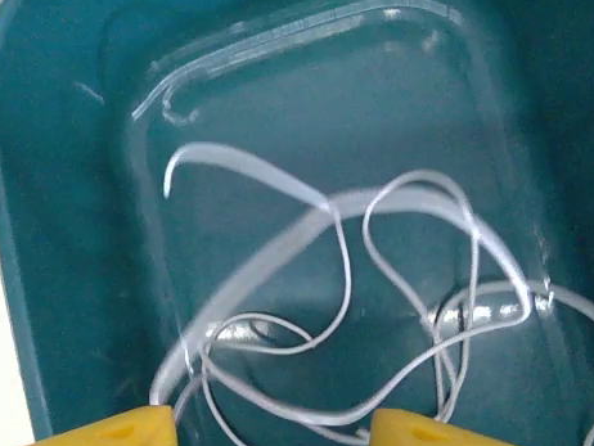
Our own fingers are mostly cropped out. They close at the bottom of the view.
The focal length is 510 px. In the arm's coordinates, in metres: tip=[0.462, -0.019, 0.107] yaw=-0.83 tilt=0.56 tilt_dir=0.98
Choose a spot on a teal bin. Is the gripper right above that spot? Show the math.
Teal bin: at (513, 64)
Spot straight below the gripper: (308, 368)
Gap right in the picture ≈ 0.068 m
Gap up in the picture ≈ 0.101 m
Picture right, in the arm's axes = (cos(yaw), sin(yaw)) = (cos(-0.83), sin(-0.83)) = (0.675, -0.738)
Picture up, in the arm's axes = (-sin(yaw), cos(yaw)) = (0.738, 0.675)
Move = gap right · picture right + gap up · picture up = 0.068 · (0.675, -0.738) + 0.101 · (0.738, 0.675) = (0.120, 0.018) m
Goal = tip + move = (0.462, -0.019) + (0.120, 0.018) = (0.582, -0.001) m
Length of the move = √(0.120² + 0.018²) = 0.121 m
Lined up (within 0.02 m)? 0.121 ≥ 0.02, so no
